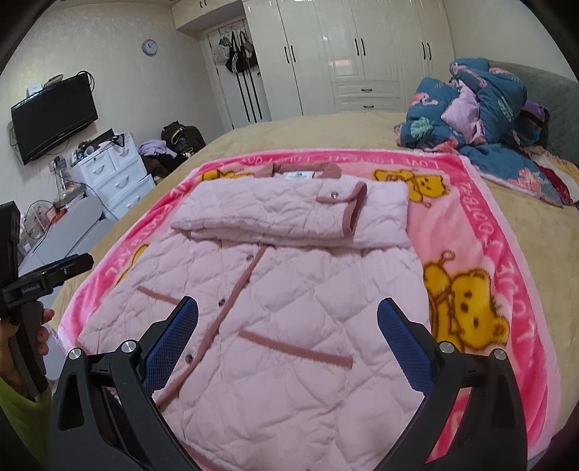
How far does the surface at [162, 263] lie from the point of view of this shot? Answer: 40.5 cm
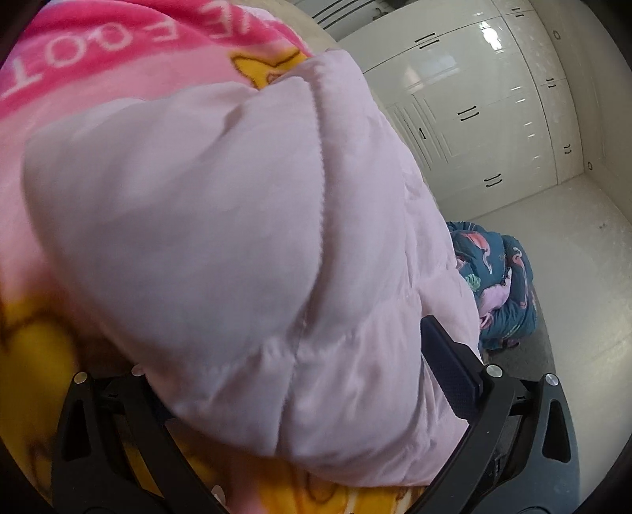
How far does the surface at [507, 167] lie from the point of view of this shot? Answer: 190.0 cm
